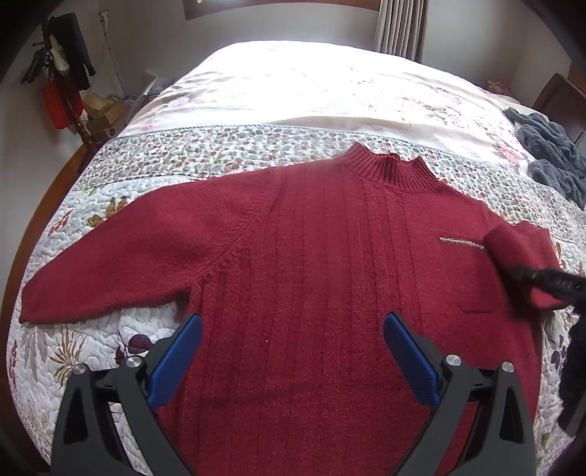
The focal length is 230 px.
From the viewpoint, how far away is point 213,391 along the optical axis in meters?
0.149

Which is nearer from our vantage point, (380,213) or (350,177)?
(380,213)

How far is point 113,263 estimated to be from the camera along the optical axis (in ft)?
0.669

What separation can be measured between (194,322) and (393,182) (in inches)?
11.69

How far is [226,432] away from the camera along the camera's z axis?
131 millimetres

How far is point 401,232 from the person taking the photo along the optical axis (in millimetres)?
242

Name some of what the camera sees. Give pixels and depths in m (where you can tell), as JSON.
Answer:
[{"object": "floral quilted bedspread", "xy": [205, 154], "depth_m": 0.328}, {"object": "curtain", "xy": [401, 27]}, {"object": "red sweater", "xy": [311, 293], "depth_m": 0.203}, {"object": "grey knitted garment", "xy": [549, 154]}]

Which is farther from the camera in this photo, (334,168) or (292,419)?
(334,168)

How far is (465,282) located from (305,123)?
373 mm

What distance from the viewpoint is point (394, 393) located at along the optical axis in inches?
5.94

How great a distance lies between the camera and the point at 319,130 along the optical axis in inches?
14.59

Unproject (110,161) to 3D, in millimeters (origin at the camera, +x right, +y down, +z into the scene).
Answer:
(-400, -192, 343)

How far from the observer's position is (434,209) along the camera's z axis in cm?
26.4

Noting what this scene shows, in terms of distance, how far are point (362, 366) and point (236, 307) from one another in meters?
0.121

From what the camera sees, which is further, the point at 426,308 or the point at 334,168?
the point at 334,168

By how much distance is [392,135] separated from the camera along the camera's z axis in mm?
368

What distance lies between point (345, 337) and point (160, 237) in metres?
0.213

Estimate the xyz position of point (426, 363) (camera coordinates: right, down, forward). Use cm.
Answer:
(5.1, 4.4, 6.7)
